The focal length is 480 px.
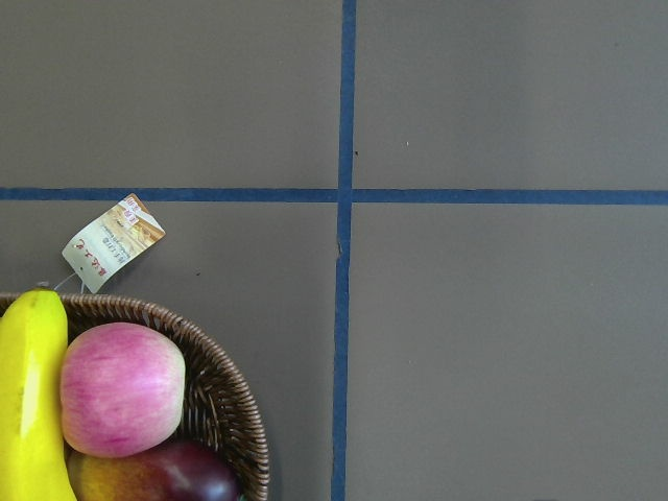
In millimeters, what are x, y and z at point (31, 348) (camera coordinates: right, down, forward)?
(-184, 60, 292)

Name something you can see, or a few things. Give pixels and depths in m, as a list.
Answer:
- dark purple fruit [179,474]: 0.307 m
- paper tag [113,241]: 0.365 m
- pink apple [121,387]: 0.282 m

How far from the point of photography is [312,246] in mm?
359

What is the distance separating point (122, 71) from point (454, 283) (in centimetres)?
30.1

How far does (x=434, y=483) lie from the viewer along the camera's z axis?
0.35m

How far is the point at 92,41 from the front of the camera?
0.38m

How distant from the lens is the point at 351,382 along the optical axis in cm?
35.5

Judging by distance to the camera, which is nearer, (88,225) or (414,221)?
(414,221)

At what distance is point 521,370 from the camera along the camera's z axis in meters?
0.34

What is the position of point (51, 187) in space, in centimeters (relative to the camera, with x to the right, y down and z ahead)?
(-22.3, -4.8, 37.9)

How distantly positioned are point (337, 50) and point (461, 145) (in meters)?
0.12

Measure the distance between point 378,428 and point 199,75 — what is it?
11.68 inches

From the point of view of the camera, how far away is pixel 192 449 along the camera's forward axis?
12.76 inches

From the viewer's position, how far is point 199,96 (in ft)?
1.21

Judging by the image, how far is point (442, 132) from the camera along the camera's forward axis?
35.0 centimetres

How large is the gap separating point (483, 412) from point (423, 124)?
212 millimetres
